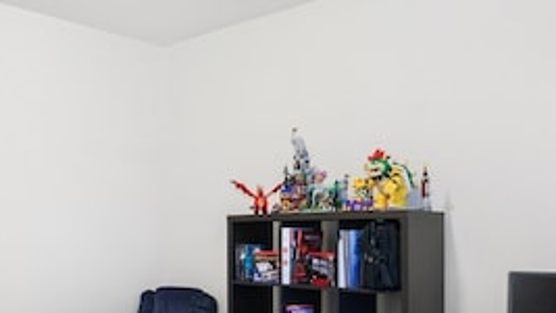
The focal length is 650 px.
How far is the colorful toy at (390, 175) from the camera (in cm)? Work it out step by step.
Edges: (383, 149), (383, 210)
Real span ≈ 28.9 cm
Apparent span = 210 - 149 = 61 px
Depth = focal length * real span / apparent span = 650 * 28.9 / 61 = 308.0 cm
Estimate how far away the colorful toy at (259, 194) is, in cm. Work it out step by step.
Edges: (229, 182), (281, 187)
Real span ≈ 28.3 cm
Apparent span = sqrt((281 - 229)^2 + (187 - 182)^2) = 52 px
Depth = focal length * real span / apparent span = 650 * 28.3 / 52 = 353.8 cm
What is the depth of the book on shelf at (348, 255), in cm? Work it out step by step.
Edges: (350, 228), (348, 288)
Real span ≈ 28.1 cm
Apparent span = sqrt((350 - 348)^2 + (288 - 228)^2) = 60 px
Depth = focal length * real span / apparent span = 650 * 28.1 / 60 = 304.4 cm
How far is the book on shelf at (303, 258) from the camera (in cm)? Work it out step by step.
Edges: (300, 226), (300, 284)
Real span ≈ 29.5 cm
Apparent span = 284 - 226 = 58 px
Depth = focal length * real span / apparent span = 650 * 29.5 / 58 = 330.6 cm
